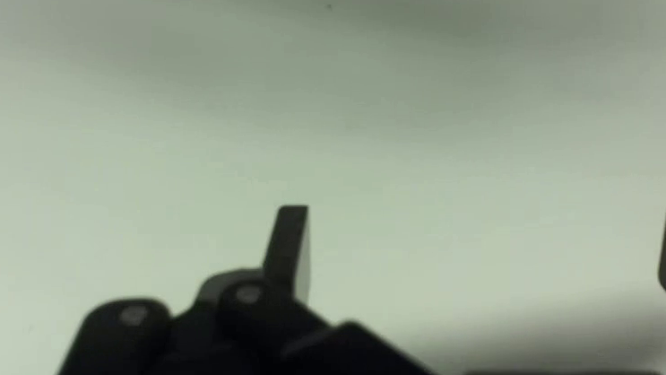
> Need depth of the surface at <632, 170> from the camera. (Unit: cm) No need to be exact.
That's 22 centimeters.
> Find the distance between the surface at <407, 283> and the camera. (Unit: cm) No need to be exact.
I'd estimate 23 centimeters.
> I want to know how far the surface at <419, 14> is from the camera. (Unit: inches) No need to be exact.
It's about 8 inches away.
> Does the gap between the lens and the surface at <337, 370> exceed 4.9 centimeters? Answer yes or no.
yes
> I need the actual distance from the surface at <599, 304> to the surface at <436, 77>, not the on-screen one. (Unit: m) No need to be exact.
Roughly 0.10 meters.
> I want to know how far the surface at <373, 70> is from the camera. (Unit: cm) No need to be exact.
21 centimeters, roughly.
